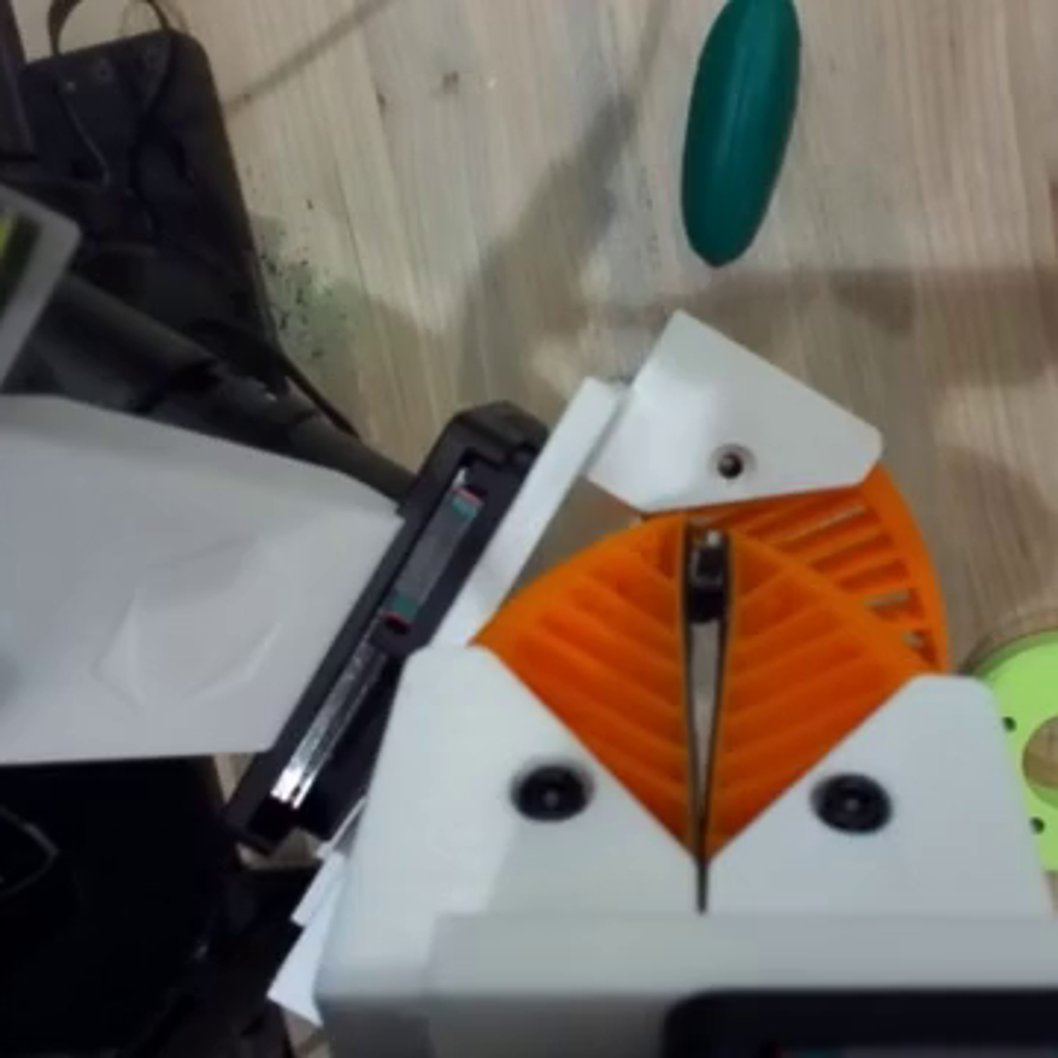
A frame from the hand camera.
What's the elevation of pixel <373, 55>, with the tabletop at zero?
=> 0 cm
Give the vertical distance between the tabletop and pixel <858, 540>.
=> 17 cm
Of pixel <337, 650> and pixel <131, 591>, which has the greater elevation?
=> Pixel <131, 591>
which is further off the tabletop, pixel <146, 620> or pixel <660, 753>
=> Pixel <660, 753>
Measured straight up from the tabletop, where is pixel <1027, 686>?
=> 2 cm
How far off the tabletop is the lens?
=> 40 cm
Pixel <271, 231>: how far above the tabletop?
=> 0 cm
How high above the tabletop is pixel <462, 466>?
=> 19 cm
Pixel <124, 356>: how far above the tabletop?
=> 19 cm
